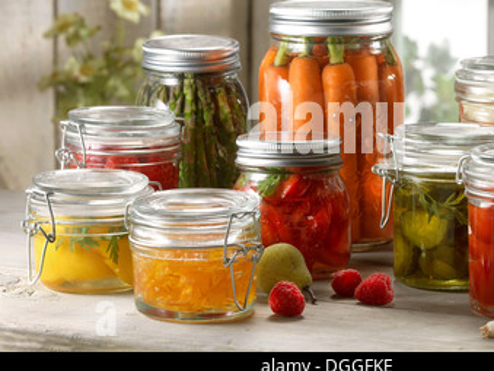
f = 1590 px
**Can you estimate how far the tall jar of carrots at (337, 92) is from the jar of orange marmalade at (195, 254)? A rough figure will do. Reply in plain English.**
Roughly 20 cm.

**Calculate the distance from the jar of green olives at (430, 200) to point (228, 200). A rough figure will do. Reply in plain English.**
roughly 14 cm

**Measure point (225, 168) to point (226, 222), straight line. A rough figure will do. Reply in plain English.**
Approximately 19 cm.

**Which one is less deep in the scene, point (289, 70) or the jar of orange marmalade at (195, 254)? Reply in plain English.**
Should be the jar of orange marmalade at (195, 254).

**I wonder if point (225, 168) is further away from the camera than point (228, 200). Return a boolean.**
True

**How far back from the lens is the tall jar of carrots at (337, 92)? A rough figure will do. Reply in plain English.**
114 cm from the camera.

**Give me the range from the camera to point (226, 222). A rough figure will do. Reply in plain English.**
It's roughly 101 cm from the lens.

